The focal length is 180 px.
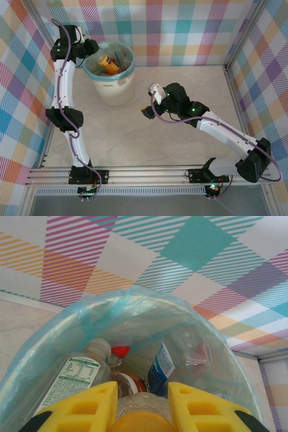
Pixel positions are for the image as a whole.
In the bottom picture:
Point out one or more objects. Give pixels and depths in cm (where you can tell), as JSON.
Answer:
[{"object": "white-labelled bottle", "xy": [74, 378]}, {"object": "red-capped bottle", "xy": [120, 350], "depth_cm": 26.0}, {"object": "blue-labelled bottle", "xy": [160, 366]}, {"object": "blue-green liner", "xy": [54, 333]}]

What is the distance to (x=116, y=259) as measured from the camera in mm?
318

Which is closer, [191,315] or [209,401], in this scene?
[209,401]

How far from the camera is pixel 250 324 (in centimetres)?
54.4

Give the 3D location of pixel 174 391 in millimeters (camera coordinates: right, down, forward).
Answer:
(15, 29, 77)

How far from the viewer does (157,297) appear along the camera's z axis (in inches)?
7.49

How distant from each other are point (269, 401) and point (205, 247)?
0.838 meters

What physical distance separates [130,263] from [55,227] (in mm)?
131

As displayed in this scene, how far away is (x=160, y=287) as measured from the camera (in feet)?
1.274

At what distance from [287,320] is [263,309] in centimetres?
12.2

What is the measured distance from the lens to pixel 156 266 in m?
0.334

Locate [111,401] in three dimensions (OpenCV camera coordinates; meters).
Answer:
(-0.012, 0.031, 0.071)

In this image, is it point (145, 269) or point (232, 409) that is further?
point (145, 269)

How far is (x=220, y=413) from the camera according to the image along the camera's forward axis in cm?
6.1

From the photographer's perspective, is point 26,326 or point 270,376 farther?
point 270,376

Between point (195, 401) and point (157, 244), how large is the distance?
10.70 inches

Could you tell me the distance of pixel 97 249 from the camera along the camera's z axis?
0.982 ft

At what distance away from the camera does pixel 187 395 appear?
7.3 cm
